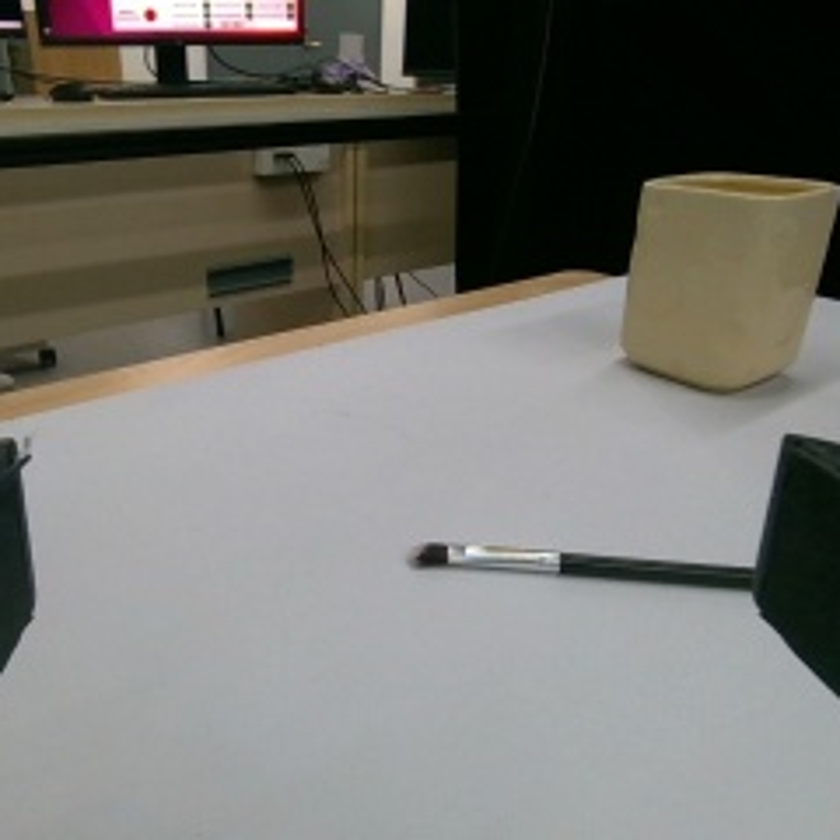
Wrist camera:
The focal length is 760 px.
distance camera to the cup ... 0.400 m
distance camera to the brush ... 0.277 m
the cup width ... 0.100 m
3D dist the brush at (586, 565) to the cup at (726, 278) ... 0.214 m
